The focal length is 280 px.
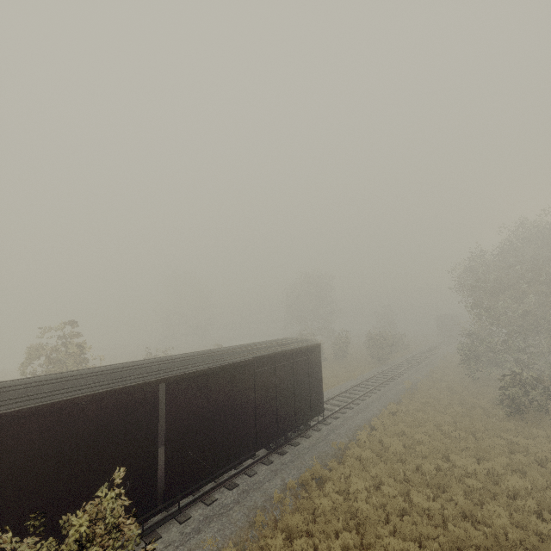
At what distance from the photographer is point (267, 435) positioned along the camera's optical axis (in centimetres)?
1142

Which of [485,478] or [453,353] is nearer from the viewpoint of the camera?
[485,478]

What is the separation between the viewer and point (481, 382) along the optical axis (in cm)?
2497

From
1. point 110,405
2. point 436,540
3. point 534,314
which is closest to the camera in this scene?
point 110,405

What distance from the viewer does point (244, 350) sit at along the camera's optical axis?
12.0 meters

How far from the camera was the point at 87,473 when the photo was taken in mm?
6617

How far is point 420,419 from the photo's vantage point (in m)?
17.1

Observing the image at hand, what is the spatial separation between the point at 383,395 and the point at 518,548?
530 inches

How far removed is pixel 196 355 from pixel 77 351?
404 inches

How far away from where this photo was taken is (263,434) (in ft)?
36.9

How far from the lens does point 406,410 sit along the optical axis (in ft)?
62.5

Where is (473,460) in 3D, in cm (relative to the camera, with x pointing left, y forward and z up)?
(-900, 1249, -837)

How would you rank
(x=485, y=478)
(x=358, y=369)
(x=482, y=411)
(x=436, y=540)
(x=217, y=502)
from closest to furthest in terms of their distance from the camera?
(x=436, y=540), (x=217, y=502), (x=485, y=478), (x=482, y=411), (x=358, y=369)

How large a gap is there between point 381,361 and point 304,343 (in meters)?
24.2

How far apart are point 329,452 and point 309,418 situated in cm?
169

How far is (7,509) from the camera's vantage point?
18.3 ft

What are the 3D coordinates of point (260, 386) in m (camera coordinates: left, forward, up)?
(0.63, 11.43, -4.59)

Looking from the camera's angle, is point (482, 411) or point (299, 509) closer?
point (299, 509)

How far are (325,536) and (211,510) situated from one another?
151 inches

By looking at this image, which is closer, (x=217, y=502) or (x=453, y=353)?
(x=217, y=502)

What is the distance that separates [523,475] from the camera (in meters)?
11.5

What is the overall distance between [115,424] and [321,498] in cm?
762

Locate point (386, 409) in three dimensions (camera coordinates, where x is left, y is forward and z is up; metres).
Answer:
(-7.64, 18.89, -9.18)
